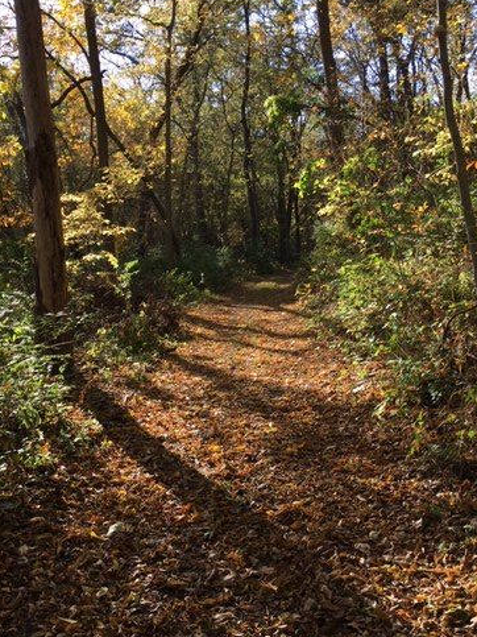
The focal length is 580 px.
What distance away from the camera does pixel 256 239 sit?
26970 millimetres

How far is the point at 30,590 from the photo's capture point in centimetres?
364

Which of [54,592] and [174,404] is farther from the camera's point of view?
[174,404]

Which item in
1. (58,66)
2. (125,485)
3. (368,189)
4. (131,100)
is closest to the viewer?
(125,485)

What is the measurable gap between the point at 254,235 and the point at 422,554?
23990mm

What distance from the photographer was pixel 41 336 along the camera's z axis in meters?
6.80

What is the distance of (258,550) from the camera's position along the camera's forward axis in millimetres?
4077

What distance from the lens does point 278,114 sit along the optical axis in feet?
38.6

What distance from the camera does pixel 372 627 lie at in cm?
334

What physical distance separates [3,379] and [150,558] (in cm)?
237

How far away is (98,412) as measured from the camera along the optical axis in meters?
6.56

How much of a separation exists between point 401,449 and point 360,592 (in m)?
1.84

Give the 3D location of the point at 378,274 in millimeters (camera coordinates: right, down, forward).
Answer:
(2001, -626, 8356)

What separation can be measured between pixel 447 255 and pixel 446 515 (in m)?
3.72

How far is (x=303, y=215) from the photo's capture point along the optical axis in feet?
124

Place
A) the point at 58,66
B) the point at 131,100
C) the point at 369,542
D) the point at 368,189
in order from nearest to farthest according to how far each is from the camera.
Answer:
the point at 369,542 < the point at 368,189 < the point at 58,66 < the point at 131,100

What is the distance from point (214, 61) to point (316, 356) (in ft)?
66.3

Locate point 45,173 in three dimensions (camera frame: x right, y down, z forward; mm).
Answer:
(-2207, -1658, 6549)

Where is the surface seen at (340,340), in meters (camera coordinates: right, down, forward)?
(1.52, 0.33, 8.77)

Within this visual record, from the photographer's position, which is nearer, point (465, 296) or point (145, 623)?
point (145, 623)

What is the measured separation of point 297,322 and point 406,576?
825cm

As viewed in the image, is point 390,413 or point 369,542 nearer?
point 369,542

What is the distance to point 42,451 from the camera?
198 inches
